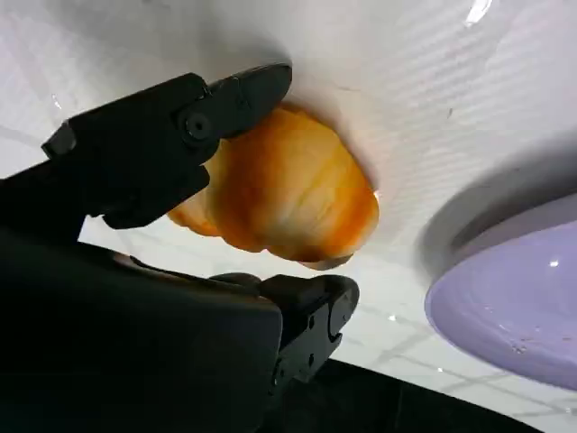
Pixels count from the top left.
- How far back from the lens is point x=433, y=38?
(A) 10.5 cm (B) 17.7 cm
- A
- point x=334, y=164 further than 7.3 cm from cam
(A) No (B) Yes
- B
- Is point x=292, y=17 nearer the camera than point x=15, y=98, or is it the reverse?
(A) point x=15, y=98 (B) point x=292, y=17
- B
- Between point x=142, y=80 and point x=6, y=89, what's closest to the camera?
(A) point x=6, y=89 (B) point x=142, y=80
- B
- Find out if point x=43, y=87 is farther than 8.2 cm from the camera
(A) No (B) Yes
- B
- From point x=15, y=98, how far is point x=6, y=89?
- 0.5 cm
